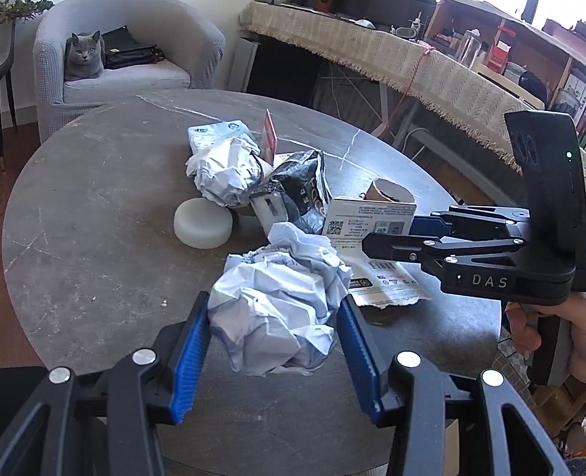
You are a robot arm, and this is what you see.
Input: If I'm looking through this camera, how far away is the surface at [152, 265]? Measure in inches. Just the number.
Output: 6.5
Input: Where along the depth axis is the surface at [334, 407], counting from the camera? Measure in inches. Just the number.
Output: 5.3
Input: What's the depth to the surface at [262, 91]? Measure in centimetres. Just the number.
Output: 154.0
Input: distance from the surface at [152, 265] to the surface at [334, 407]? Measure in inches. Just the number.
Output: 5.1
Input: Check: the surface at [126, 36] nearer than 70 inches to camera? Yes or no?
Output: yes
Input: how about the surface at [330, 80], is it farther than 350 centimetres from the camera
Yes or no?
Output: no
